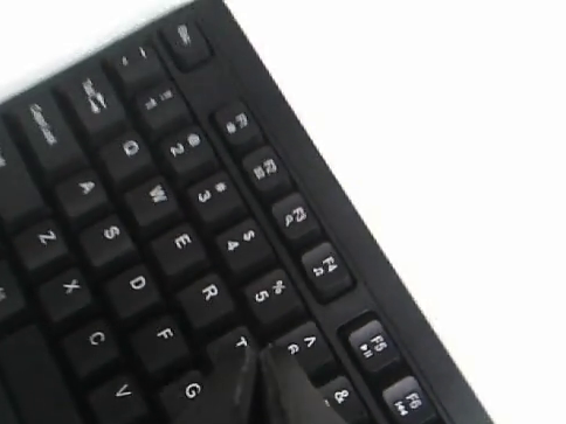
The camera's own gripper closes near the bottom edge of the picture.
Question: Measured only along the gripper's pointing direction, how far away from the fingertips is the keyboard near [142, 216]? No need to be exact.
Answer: 80mm

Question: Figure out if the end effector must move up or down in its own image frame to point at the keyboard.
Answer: Up

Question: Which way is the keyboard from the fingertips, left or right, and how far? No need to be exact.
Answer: Left by 35mm

